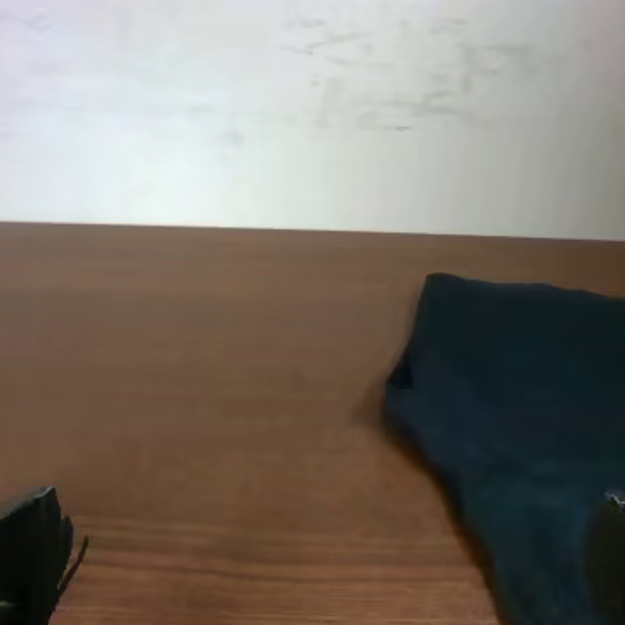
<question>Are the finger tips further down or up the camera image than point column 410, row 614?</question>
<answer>up</answer>
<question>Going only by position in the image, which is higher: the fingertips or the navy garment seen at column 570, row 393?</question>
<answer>the navy garment seen at column 570, row 393</answer>
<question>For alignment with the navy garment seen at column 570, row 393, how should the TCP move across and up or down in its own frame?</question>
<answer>16.9cm right, 14.4cm down</answer>
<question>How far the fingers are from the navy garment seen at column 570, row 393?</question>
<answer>about 34.3cm</answer>
